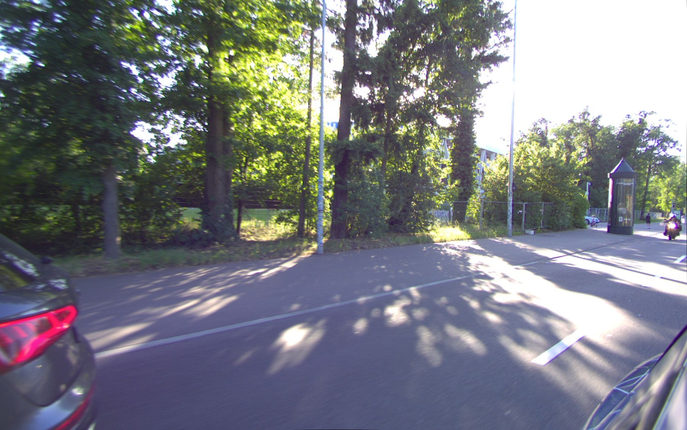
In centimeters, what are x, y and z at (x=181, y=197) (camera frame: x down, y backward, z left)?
(-54, -1433, 637)

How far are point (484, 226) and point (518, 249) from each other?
912cm

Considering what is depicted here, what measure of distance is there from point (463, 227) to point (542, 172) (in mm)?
10634

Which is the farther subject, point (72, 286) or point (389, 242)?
point (389, 242)

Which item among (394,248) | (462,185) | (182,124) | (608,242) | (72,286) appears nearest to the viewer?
(72,286)

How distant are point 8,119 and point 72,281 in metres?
3.64

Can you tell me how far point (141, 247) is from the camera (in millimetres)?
10939

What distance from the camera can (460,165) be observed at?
24.9m

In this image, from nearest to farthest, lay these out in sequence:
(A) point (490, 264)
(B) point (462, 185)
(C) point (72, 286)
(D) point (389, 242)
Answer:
(C) point (72, 286), (A) point (490, 264), (D) point (389, 242), (B) point (462, 185)

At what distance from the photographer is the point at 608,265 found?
10.3 m

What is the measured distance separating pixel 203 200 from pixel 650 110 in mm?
78175

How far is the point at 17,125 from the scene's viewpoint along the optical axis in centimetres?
764

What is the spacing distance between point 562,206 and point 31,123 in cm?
3133

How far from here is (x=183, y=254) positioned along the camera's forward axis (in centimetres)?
970

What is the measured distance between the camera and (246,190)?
13.7m

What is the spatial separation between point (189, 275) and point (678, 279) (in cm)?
1117

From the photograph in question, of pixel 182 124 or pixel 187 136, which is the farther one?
pixel 187 136

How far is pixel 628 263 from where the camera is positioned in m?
10.6

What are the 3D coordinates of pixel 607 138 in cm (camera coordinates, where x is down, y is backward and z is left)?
(-1214, -6228, -4699)

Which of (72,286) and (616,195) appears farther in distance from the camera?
(616,195)

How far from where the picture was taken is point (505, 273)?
8.79 metres

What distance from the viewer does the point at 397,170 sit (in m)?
18.7

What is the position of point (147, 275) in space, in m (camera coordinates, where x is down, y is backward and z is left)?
(1.39, -7.94, 4.28)
